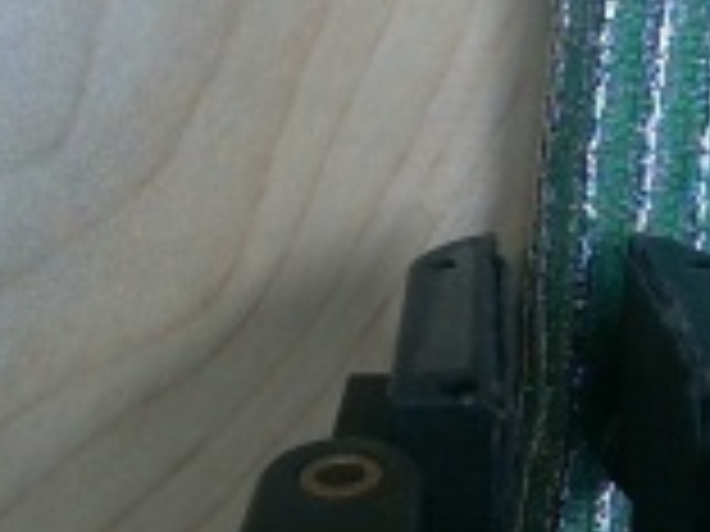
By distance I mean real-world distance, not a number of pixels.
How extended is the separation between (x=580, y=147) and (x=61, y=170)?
0.195ft

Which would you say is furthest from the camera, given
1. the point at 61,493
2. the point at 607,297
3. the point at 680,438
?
the point at 61,493

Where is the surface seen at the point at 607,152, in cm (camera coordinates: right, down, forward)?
(2.6, -1.2, 9.9)

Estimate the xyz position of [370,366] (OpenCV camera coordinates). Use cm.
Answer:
(0.2, 1.2, 12.0)

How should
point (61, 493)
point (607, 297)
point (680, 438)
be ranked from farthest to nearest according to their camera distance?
point (61, 493) → point (607, 297) → point (680, 438)

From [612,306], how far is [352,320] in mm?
33

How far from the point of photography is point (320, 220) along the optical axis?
119 mm

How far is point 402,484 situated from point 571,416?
35 millimetres

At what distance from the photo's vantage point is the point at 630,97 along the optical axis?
3.86 inches

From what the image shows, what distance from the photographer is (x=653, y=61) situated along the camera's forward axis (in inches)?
3.85

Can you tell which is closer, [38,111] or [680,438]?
[680,438]

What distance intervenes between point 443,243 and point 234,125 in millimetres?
28

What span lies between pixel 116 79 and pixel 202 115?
0.41 inches

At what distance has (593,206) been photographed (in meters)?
0.099

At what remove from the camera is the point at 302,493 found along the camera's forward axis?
70 millimetres

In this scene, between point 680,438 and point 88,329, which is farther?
point 88,329

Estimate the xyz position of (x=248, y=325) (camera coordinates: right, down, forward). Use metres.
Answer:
(-0.012, 0.007, 0.120)

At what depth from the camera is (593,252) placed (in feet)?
0.326

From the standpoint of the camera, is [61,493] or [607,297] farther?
[61,493]

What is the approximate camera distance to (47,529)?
0.120 meters

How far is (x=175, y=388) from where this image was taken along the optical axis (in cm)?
12.0

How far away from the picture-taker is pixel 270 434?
4.73 inches

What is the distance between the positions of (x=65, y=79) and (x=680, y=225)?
0.071 meters
